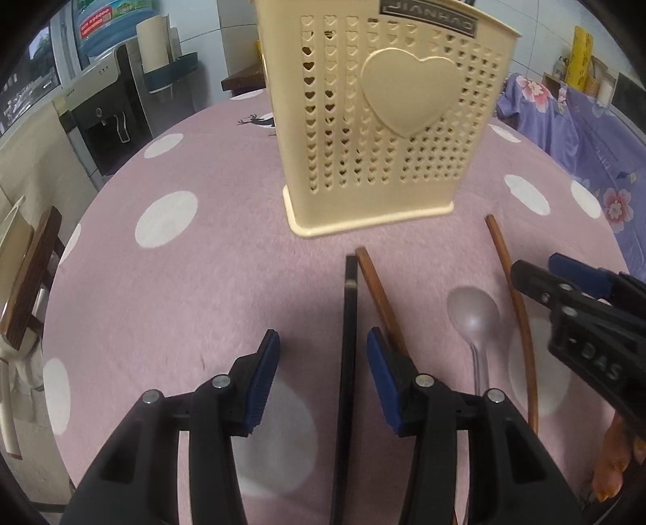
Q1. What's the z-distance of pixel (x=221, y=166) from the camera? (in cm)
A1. approximately 22.6 cm

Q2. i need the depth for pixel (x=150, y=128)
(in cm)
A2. approximately 49.3 cm

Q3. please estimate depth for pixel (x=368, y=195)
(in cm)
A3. approximately 15.0 cm

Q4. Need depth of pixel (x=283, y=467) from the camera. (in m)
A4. approximately 0.092 m

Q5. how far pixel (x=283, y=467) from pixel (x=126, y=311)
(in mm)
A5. approximately 149 mm

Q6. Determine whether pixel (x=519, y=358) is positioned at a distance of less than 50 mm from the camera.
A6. no

